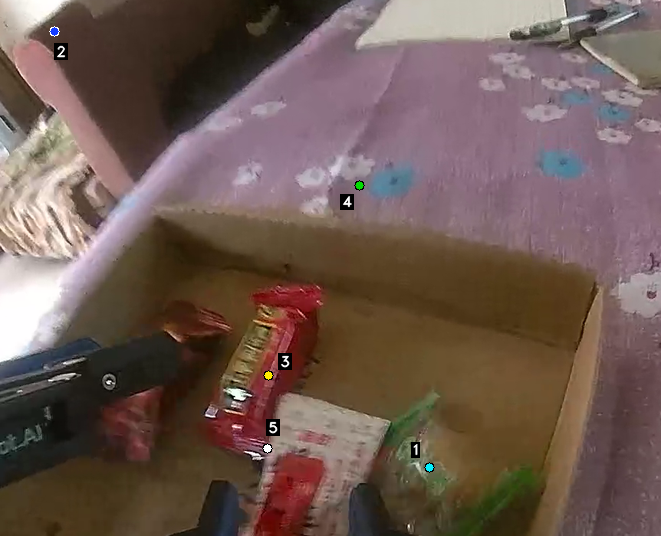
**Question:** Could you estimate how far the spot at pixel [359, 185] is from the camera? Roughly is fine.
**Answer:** 0.24 metres

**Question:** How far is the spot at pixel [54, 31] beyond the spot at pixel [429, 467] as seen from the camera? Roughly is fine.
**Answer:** 0.78 metres

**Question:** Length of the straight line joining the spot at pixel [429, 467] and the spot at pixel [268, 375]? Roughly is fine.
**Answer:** 0.06 metres

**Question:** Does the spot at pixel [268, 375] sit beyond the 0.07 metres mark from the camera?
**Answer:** yes

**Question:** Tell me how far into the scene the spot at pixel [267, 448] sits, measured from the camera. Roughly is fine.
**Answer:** 0.14 metres

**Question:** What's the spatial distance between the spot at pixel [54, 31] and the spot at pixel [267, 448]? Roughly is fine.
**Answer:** 1.18 metres

